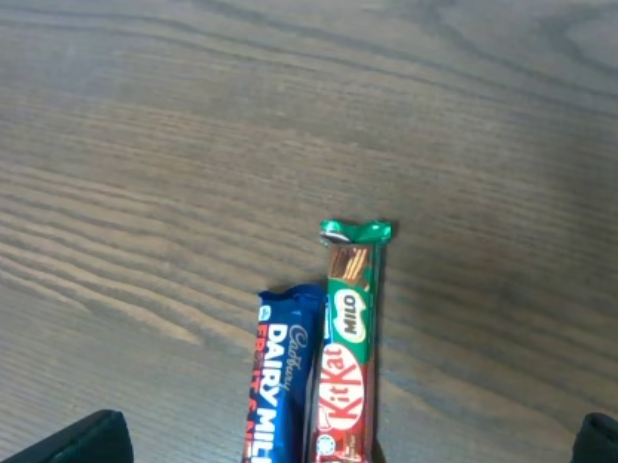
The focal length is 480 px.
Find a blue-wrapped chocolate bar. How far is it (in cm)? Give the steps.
Pixel: (291, 309)
Opposite edges: (248, 406), (305, 413)
Apparent size = sqrt((305 - 248)^2 + (413 - 406)^2) = 57 px
Real size ≈ 2.8 cm
Distance from the camera = focal length * real size / apparent size = 480 * 2.8 / 57 = 23.6 cm
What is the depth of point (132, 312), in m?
0.282
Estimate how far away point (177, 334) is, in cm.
27.4
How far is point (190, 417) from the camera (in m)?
0.259
